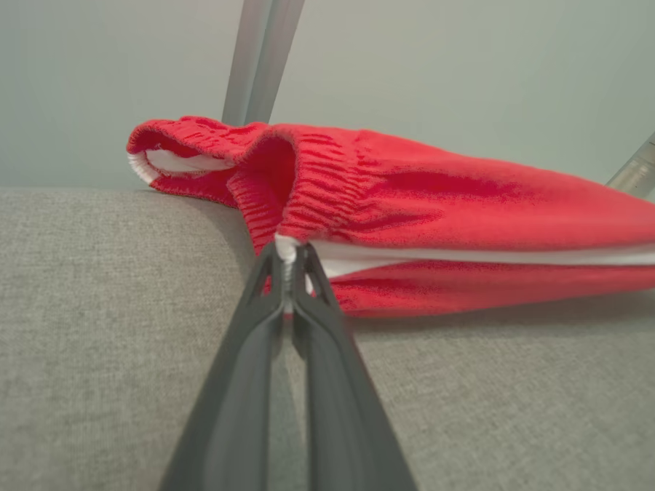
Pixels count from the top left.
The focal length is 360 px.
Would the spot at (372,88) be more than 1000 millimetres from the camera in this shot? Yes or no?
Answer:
No
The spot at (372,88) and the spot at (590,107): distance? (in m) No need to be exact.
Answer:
~0.47 metres
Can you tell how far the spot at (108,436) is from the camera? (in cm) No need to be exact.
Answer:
~7 centimetres
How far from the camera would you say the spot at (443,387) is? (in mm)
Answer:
~121 millimetres
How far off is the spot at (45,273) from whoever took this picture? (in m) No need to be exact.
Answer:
~0.10 metres
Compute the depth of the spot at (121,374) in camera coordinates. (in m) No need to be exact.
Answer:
~0.08 metres
